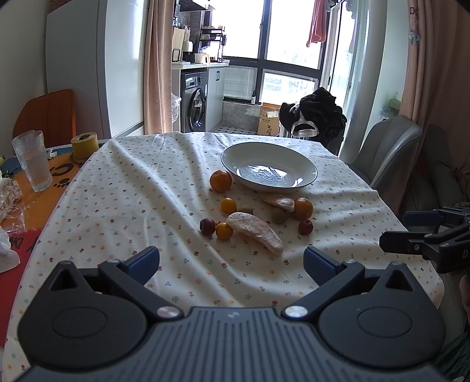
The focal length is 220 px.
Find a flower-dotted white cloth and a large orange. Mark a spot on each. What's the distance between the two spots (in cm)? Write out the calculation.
Flower-dotted white cloth: at (142, 191), depth: about 38.8 cm
Large orange: at (221, 179), depth: about 39.4 cm
Offset in the image plane: about 14.9 cm
Depth offset = 39.4 - 38.8 = 0.6 cm
Total distance = sqrt(offset in the image plane^2 + depth offset^2) = sqrt(14.9^2 + 0.6^2) = 14.9 cm
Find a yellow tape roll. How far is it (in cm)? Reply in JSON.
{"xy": [84, 143], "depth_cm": 47.2}
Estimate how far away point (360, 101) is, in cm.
115.5
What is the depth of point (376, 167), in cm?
111.1
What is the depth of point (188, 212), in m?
0.357
